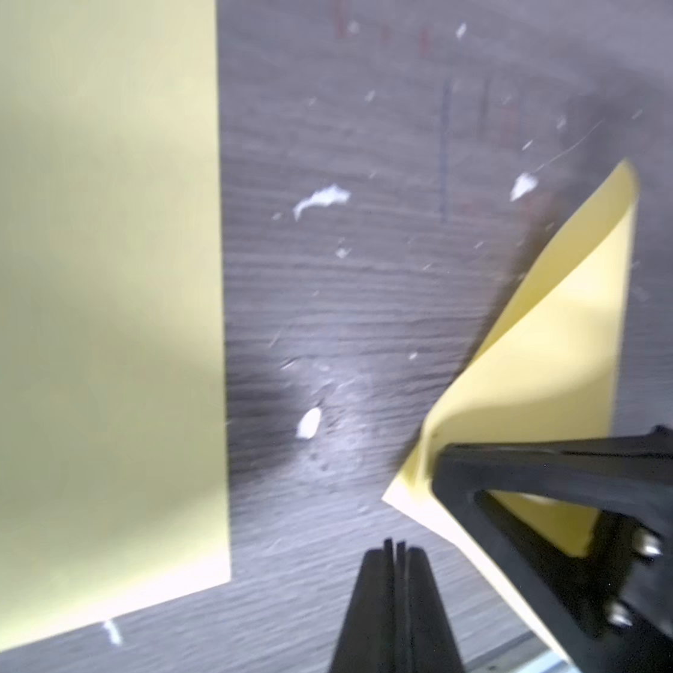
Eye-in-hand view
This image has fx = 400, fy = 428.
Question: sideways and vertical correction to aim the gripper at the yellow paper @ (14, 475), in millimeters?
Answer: left: 81, up: 25

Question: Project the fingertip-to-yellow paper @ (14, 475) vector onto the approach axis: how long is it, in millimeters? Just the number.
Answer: 5

